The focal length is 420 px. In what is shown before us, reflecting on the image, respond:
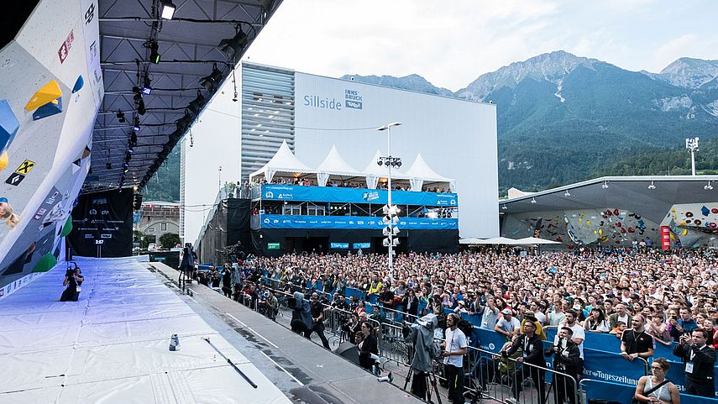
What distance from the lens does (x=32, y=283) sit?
16.6 m

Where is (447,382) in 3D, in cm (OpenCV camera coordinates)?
(141, 297, 695)

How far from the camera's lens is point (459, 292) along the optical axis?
1283 cm

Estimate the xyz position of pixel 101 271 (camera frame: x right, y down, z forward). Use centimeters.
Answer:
(-1394, 376, 2113)

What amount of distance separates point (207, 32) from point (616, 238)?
141 feet

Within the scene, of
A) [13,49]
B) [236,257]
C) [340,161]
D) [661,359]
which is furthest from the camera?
[340,161]

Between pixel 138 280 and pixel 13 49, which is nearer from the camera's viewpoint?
pixel 13 49

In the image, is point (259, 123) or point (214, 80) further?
point (259, 123)

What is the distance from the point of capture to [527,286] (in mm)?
13872

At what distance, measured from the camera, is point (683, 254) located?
1334 inches

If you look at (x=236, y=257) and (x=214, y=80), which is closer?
(x=214, y=80)

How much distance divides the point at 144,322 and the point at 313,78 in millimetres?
38848

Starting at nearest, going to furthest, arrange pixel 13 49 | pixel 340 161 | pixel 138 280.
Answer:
pixel 13 49
pixel 138 280
pixel 340 161

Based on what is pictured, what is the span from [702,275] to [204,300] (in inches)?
717

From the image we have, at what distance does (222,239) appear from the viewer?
98.5 ft

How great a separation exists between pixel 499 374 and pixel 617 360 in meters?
1.77

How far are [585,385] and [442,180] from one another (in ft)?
111

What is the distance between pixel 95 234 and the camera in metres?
30.2

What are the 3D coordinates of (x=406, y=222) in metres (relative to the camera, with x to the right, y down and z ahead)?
(3.72, 1.83, 35.77)

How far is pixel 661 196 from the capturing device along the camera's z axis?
117ft

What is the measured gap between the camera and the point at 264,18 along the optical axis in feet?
27.3

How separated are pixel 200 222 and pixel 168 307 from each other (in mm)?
32289

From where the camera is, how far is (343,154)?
152 feet
